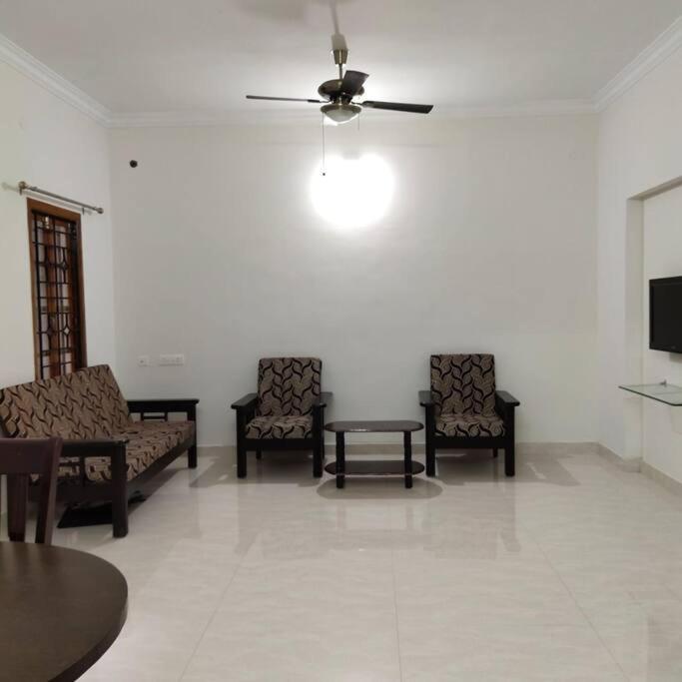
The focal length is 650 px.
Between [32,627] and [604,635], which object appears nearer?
[32,627]

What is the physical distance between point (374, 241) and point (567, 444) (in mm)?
2415

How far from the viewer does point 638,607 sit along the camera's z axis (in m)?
2.83

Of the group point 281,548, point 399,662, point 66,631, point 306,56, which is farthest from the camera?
point 306,56

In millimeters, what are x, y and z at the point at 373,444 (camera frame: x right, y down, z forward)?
(290, 912, 5754)

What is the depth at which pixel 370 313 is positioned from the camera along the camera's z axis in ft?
18.7

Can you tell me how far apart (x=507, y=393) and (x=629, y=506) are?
1.40 metres

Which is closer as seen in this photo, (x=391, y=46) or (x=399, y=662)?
(x=399, y=662)

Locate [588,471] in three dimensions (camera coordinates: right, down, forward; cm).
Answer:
(192, 101, 507)

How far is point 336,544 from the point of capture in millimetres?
3668

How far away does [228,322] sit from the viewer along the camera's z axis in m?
5.75

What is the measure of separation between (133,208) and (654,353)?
4.40m

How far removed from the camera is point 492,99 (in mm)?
5328

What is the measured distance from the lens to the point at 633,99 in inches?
187

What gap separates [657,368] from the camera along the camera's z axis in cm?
472

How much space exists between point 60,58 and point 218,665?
387 centimetres

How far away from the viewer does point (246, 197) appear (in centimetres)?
569

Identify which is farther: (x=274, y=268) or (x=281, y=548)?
(x=274, y=268)

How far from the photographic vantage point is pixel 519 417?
18.6 feet

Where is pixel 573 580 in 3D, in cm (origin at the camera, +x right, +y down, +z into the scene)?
(111, 114, 313)

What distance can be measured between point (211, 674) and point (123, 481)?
1698mm

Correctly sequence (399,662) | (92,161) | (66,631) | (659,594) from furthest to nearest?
(92,161), (659,594), (399,662), (66,631)

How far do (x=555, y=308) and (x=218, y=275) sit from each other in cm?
293
